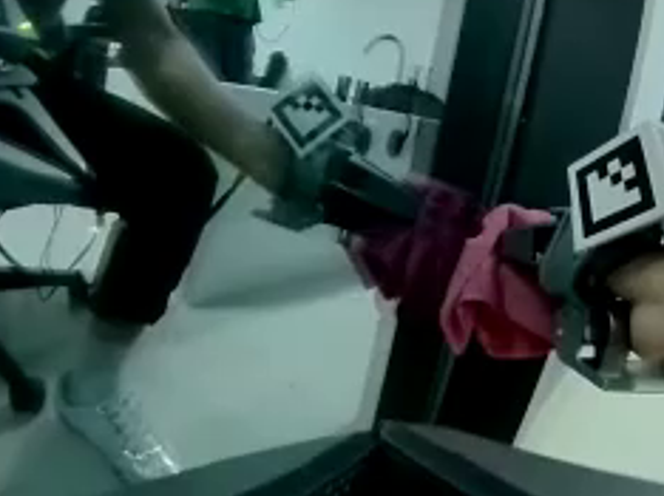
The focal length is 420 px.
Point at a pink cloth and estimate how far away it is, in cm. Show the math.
Location: (498, 301)
Edges: (496, 211), (496, 355)
Size in the image = 355 - 211 = 144 px
True size ~ 12.8 cm
Depth = focal length * true size / size in the image = 420 * 12.8 / 144 = 37.3 cm
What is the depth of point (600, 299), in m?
0.248
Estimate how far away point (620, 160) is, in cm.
23.3
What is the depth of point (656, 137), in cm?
21.4
